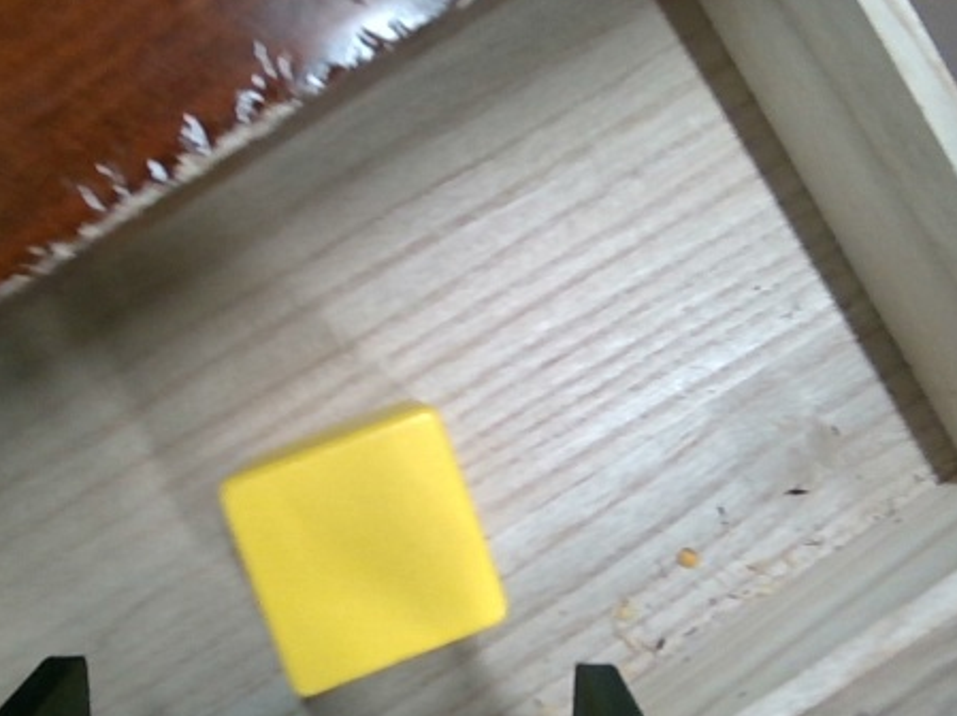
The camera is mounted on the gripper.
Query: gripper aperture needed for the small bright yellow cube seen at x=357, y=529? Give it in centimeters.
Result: About 4.9cm, judging by the image.
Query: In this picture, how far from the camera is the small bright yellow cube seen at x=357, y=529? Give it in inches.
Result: Somewhere near 6.8in.
